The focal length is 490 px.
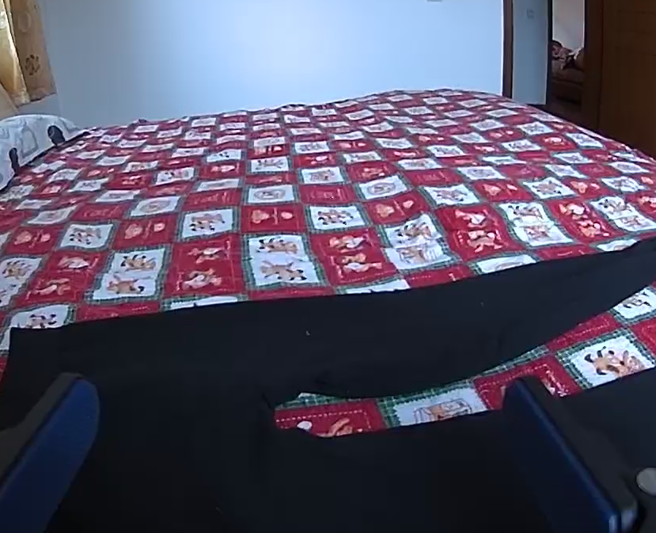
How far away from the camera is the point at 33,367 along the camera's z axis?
0.391 meters

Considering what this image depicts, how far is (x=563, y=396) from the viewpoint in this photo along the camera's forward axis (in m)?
0.371

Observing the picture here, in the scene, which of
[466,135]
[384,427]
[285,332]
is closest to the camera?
[384,427]

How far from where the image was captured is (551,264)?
0.558 meters

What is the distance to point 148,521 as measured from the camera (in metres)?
0.277

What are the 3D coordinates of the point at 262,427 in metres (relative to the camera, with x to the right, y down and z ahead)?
(-0.047, 0.119, 0.341)

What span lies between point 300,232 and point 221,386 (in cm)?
35.9

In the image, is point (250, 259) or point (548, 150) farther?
point (548, 150)

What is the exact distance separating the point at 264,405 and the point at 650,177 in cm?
92.4

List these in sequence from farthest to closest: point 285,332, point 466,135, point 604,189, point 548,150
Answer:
1. point 466,135
2. point 548,150
3. point 604,189
4. point 285,332

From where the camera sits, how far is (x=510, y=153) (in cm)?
102.4

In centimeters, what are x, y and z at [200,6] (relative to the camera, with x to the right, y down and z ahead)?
(-62.9, -130.4, 212.6)

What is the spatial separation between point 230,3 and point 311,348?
88.93 inches

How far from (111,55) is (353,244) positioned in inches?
84.00

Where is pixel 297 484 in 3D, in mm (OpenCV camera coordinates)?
(-19, 149, 308)

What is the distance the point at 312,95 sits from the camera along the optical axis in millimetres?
2463

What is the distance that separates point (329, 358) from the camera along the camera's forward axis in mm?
426

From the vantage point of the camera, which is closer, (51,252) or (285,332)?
(285,332)

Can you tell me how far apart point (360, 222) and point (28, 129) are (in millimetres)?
1002

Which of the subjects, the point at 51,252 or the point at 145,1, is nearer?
the point at 51,252

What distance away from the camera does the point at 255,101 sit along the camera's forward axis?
2418 millimetres

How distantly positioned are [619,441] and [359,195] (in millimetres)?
602

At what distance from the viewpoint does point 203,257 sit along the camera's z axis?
0.624 meters
